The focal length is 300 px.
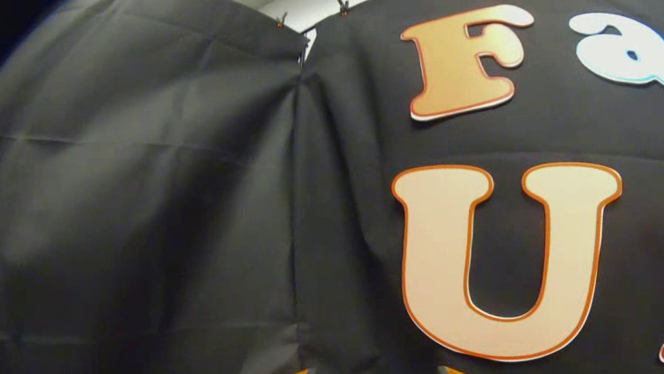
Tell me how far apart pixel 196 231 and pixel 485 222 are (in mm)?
522

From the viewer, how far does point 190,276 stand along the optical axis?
503mm

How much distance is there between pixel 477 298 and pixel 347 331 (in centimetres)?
31.5

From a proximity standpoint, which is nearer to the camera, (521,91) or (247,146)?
(521,91)

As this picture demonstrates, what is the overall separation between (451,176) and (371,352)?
1.403ft

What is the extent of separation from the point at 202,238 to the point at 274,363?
0.34m

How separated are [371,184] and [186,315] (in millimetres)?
476

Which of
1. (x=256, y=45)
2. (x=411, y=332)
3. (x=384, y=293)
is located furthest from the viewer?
(x=256, y=45)

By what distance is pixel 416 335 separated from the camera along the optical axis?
40.6 centimetres

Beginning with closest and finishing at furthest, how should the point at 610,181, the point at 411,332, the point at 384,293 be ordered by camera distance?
1. the point at 610,181
2. the point at 411,332
3. the point at 384,293

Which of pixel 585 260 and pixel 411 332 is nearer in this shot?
pixel 585 260

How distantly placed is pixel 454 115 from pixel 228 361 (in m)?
0.69

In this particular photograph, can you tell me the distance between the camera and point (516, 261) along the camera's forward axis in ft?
1.01

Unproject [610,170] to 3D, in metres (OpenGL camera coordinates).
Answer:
(0.327, 0.048, -0.230)

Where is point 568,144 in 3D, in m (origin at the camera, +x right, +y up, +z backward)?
(0.299, 0.083, -0.286)

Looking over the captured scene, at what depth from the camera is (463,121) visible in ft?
1.39

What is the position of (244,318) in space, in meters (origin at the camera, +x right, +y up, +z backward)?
(-0.196, -0.302, -0.538)

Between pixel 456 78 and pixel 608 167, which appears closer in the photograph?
pixel 608 167

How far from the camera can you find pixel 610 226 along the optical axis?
220 mm

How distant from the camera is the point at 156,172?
503 mm

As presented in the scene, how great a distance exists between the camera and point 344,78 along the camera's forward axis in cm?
73.2

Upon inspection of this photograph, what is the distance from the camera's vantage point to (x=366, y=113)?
63.7cm

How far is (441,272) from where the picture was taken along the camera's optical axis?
38.8 centimetres
